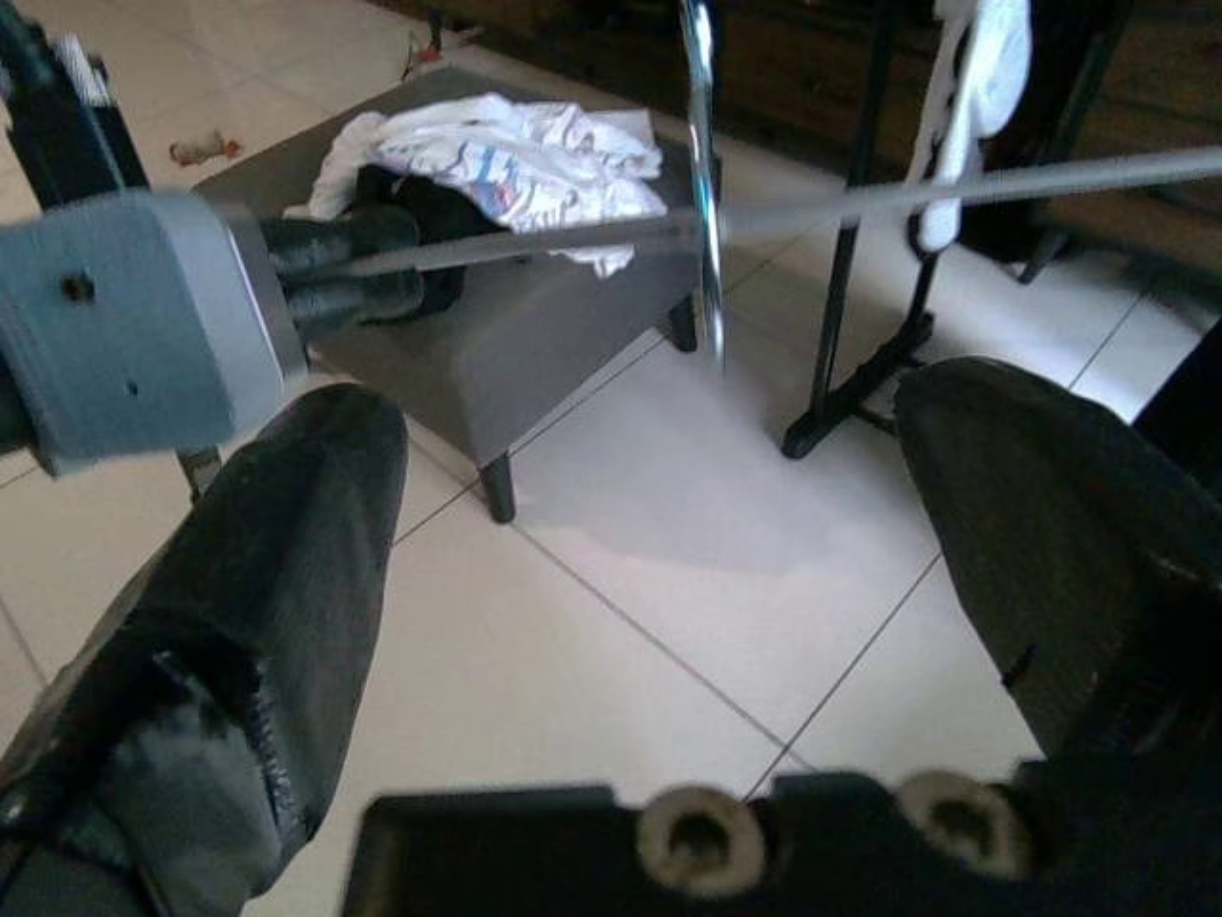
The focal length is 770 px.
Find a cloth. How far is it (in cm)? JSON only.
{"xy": [541, 163], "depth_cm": 87.1}
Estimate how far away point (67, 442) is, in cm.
14.5
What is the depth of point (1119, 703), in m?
0.07
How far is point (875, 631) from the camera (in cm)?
96.5
